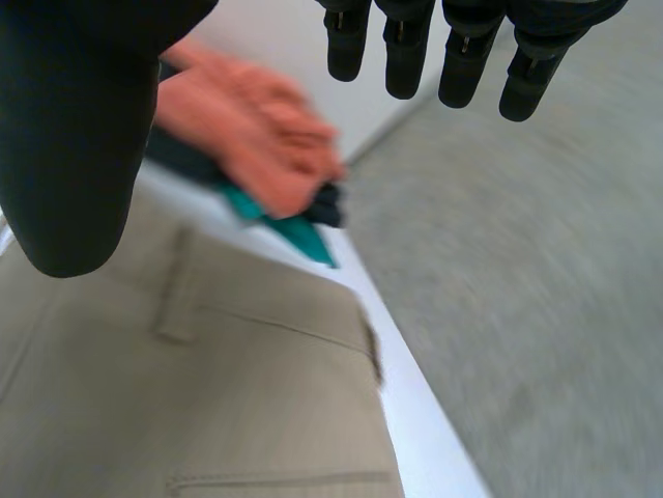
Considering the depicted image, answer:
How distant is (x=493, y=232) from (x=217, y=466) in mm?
581

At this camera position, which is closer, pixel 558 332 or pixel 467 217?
pixel 558 332

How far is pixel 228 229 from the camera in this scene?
448 millimetres

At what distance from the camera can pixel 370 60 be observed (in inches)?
30.71

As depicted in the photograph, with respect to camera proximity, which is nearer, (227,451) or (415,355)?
(227,451)

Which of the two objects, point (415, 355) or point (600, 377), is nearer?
point (600, 377)

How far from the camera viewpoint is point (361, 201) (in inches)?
34.80

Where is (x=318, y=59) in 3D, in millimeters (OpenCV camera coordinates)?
(-17, -340, 744)

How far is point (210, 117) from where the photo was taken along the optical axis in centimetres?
44.1

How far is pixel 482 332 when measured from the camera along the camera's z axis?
0.64 metres

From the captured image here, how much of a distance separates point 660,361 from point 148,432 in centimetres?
57.9

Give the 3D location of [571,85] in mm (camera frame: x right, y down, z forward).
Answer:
(418, -275, 695)

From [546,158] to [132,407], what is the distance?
27.28 inches

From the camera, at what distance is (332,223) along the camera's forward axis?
67.2 cm

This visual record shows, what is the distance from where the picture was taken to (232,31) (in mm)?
659

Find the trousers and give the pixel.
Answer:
(269, 394)

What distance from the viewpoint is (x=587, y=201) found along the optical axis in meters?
0.61

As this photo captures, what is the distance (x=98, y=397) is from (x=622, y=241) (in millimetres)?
647
